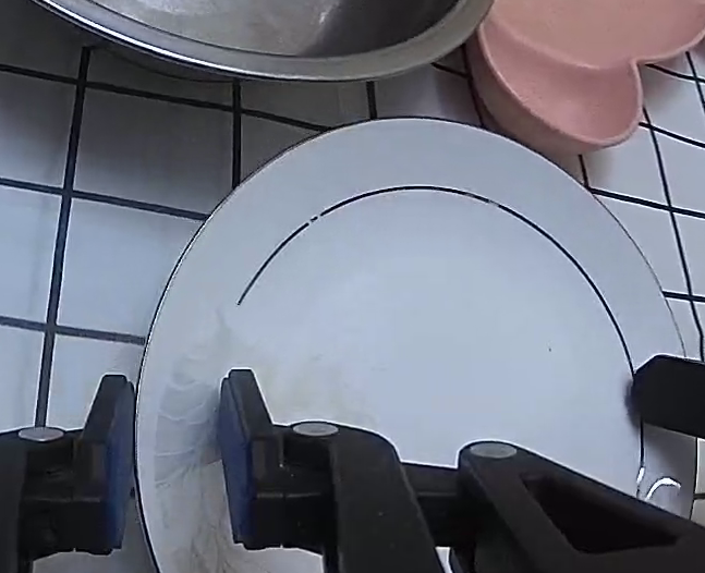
the plate located at (417, 312) depth (cm): 19.6
the surface at (71, 139) camera distance (cm): 21.0
the surface at (214, 221) distance to camera (cm): 16.8
